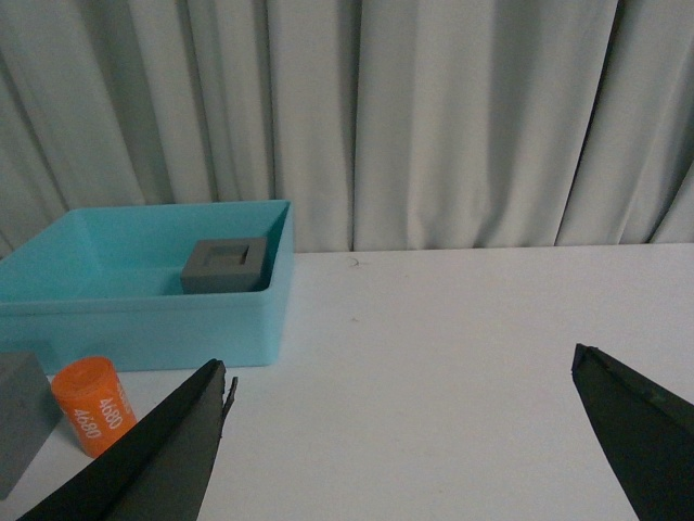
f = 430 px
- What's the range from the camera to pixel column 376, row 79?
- 54.0 cm
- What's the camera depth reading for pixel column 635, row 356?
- 48.2 cm
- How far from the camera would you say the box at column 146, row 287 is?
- 62.1 cm
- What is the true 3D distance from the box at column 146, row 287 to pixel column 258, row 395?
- 28.4 cm
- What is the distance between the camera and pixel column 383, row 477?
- 36.6 cm
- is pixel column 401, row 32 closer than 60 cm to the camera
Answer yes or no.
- yes
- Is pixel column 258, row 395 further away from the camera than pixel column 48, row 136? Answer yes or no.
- no
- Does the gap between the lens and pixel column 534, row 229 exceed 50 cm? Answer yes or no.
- yes
